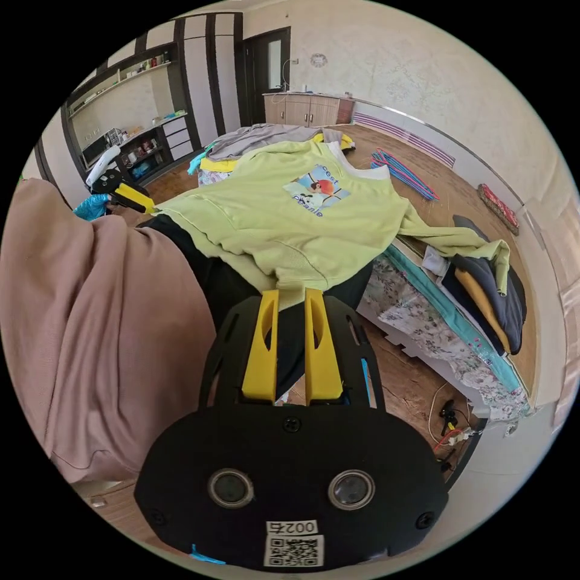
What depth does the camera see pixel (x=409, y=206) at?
0.455 m

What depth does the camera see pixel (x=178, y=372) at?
0.124 m

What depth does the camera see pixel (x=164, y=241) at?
0.207 m

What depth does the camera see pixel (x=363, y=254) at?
0.310 m

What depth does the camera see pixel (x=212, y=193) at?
0.348 m

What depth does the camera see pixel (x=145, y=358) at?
0.103 m

